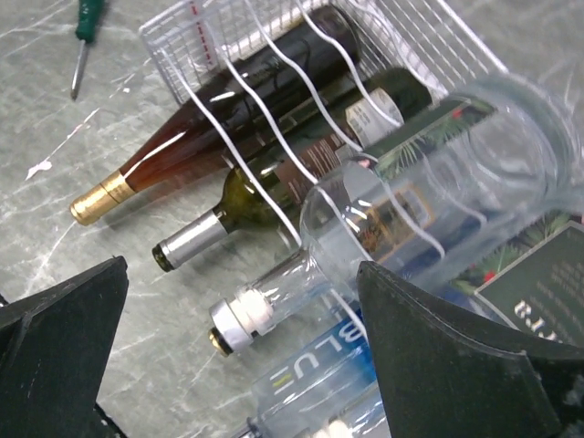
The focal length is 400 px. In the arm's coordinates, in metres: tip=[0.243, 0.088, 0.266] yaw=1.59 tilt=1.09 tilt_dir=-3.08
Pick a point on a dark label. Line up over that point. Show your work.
Dark label: pixel (553, 283)
Going straight down, the gripper lands at: (259, 282)
Error right in the image ≈ 0.155 m
Error up in the image ≈ -0.003 m
Image right, in the arm's axes = (cos(yaw), sin(yaw)) = (cos(1.59), sin(1.59)) = (-0.019, 1.000)
Image up, in the arm's axes = (-sin(yaw), cos(yaw)) = (-1.000, -0.019)
Move = error right × image right + error up × image up = 0.155 × (-0.019, 1.000) + (-0.003) × (-1.000, -0.019) = (0.000, 0.155) m
Goal = tip + move = (0.243, 0.088) + (0.000, 0.155) = (0.243, 0.243) m
Distance to move = √(0.000² + 0.155²) = 0.155 m
Lined up before the move (within 0.02 m)? 0.155 ≥ 0.02, so no
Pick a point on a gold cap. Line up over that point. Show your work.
Gold cap: pixel (109, 193)
Going straight down, the gripper lands at: (259, 282)
Error right in the image ≈ -0.151 m
Error up in the image ≈ 0.091 m
Image right, in the arm's axes = (cos(yaw), sin(yaw)) = (cos(1.59), sin(1.59)) = (-0.019, 1.000)
Image up, in the arm's axes = (-sin(yaw), cos(yaw)) = (-1.000, -0.019)
Move = error right × image right + error up × image up = -0.151 × (-0.019, 1.000) + 0.091 × (-1.000, -0.019) = (-0.088, -0.153) m
Goal = tip + move = (0.243, 0.088) + (-0.088, -0.153) = (0.155, -0.065) m
Distance to move = √((-0.088)² + (-0.153)²) = 0.177 m
Lined up before the move (within 0.02 m)? 0.177 ≥ 0.02, so no
